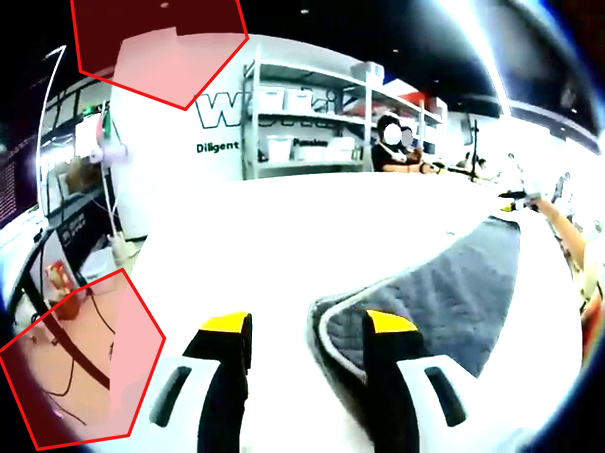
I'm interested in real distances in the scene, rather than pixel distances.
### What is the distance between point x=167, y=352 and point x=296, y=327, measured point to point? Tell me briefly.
Just about 134 mm.

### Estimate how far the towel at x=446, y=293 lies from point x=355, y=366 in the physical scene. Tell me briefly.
~157 mm

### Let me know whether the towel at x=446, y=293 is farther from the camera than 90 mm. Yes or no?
Yes

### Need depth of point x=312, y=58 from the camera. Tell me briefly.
Depth: 2202 mm.

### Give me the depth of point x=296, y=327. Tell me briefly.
Depth: 179 mm.

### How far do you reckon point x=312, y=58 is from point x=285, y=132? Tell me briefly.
Straight line: 1319 mm.

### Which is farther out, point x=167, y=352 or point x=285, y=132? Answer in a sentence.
Point x=285, y=132 is deeper.

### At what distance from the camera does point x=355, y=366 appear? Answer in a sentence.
That's 118 mm.

